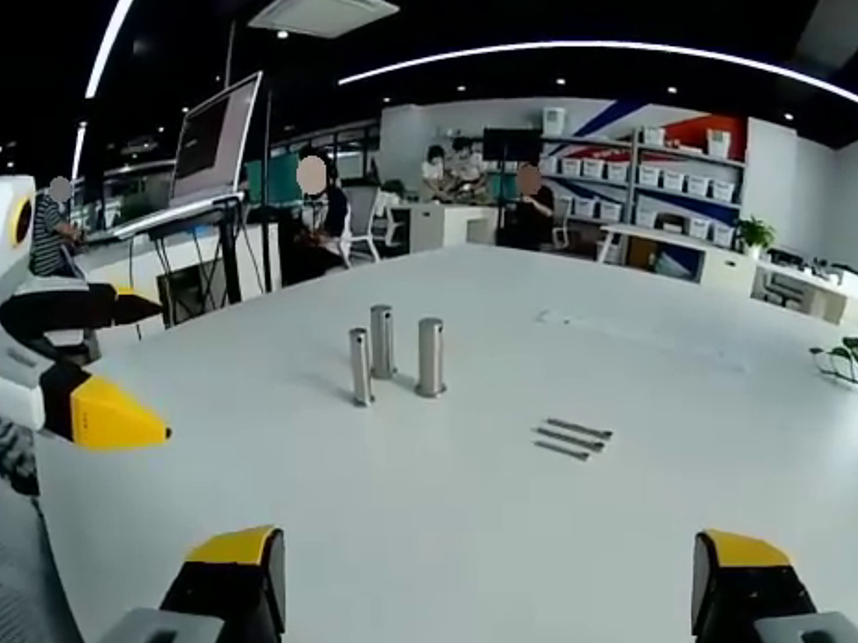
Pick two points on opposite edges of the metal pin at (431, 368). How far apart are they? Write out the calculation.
True size: about 6.8 cm
Endpoints: (431, 317), (431, 397)
Size in pixels = 397 - 317 = 80 px
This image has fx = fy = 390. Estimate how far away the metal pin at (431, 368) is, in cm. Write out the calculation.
Depth = focal length * true size / size in pixels = 390 * 6.8 / 80 = 33.1 cm
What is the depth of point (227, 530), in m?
0.173
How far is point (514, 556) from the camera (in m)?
0.182
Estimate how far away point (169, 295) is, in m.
1.806
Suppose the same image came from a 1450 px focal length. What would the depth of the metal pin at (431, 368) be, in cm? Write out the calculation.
Depth = focal length * true size / size in pixels = 1450 * 6.8 / 80 = 123.2 cm
